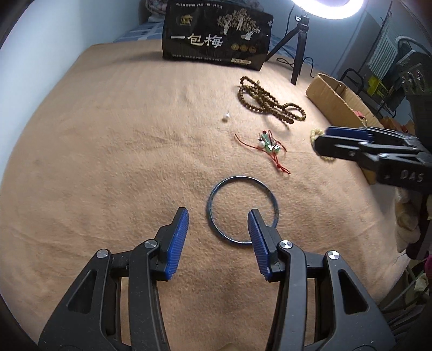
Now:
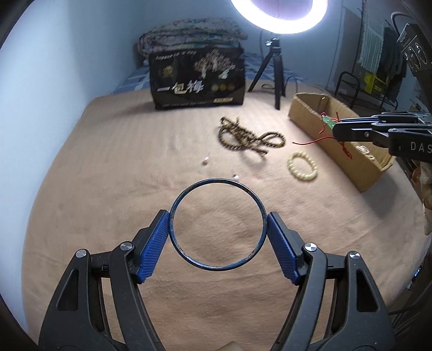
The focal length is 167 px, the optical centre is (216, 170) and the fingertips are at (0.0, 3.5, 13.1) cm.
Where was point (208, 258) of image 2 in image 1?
[232, 237]
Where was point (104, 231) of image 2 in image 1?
[89, 197]
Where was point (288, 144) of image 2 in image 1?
[308, 119]
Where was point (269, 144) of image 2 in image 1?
[291, 115]
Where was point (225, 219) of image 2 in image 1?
[251, 190]
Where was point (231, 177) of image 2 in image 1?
[256, 141]
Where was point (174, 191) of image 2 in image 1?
[188, 148]
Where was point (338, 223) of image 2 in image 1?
[353, 210]
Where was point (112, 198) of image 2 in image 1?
[102, 152]
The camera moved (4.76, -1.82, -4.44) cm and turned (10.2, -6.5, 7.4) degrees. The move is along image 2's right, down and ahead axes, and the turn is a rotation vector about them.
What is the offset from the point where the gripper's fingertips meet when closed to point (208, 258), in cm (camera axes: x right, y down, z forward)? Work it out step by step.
Same point in image 1: (232, 237)
Lens distortion: large, but it has little effect on this depth
Without the rotation = (232, 237) rotated by (-10.2, 6.5, -7.4) degrees = (266, 272)
Shift in x = 266 − 208 = 58 px
Pixels from centre = 266 − 216 = 50 px
Depth = (focal length × move right − pixels from centre × move ahead) / shift = (167 × 4.76 − 50 × (-4.44)) / 58 = (794.92 − (-222)) / 58 = 1016.92 / 58 = 17.5 cm
Right of the camera ≈ -1.0 cm
Down from the camera ≈ 10.2 cm
Offset = (right, down, depth) − fingertips = (-1.0, 10.2, 17.5) − (0.0, 3.5, 13.1) = (-1.0, 6.7, 4.4) cm
Between the fingers? no
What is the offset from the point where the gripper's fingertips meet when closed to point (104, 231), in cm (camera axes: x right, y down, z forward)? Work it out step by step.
Same point in image 1: (89, 197)
Lens distortion: too large to triangulate
Depth by eye ≈ 17.8 cm
Right of the camera ≈ -15.2 cm
Down from the camera ≈ 8.3 cm
Offset = (right, down, depth) − fingertips = (-15.2, 8.3, 17.8) − (0.0, 3.5, 13.1) = (-15.2, 4.8, 4.7) cm
Between the fingers? no
